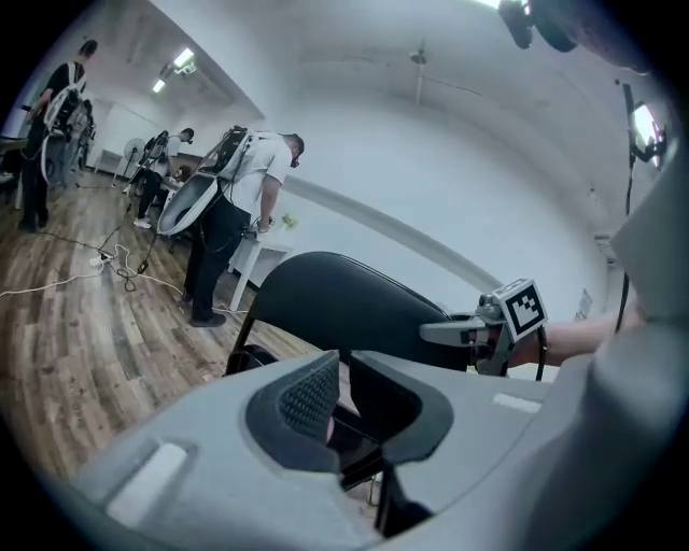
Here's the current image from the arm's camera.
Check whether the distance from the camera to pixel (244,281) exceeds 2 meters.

no

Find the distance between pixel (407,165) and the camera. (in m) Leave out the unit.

1.43

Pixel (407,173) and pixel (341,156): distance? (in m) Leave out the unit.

0.73

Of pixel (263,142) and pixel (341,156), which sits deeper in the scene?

pixel (341,156)

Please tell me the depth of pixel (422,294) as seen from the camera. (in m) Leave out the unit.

1.54

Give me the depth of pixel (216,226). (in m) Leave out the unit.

0.88

